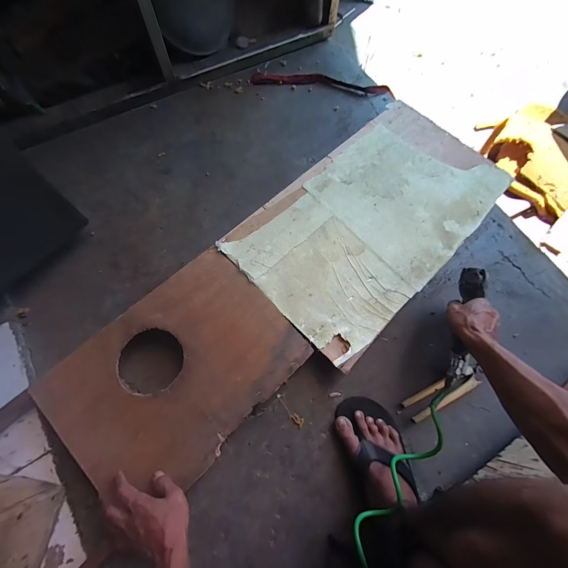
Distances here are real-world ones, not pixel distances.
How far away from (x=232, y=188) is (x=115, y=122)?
15.99 inches

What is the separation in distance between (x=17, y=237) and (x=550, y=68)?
1962mm

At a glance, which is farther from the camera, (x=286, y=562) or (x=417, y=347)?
(x=417, y=347)

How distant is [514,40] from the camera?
3.875ft

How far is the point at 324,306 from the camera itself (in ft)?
1.922

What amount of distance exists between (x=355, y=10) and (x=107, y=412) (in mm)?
1779

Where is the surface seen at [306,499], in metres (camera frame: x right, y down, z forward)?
(0.042, 0.415, 0.521)

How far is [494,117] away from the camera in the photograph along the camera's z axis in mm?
1028

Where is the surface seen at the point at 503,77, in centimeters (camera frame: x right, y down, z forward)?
(91.6, -86.5, 113.3)

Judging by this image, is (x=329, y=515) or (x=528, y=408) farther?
(x=329, y=515)

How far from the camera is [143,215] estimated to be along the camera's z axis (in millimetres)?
701

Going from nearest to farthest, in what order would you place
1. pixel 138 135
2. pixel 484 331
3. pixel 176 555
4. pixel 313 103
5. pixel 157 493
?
pixel 176 555
pixel 157 493
pixel 484 331
pixel 138 135
pixel 313 103

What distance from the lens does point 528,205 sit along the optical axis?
2.864 feet

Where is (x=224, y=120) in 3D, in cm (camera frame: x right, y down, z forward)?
(-18.4, -50.4, 83.6)

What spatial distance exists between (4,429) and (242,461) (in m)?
0.444

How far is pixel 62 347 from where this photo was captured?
1.898ft

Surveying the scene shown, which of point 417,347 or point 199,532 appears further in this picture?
point 417,347

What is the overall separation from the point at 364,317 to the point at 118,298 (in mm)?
552

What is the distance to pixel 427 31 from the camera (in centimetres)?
119.1

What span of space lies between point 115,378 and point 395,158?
0.830 m

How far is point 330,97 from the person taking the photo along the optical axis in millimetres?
865

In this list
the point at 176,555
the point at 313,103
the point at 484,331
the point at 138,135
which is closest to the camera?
the point at 176,555

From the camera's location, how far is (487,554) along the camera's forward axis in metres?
0.234
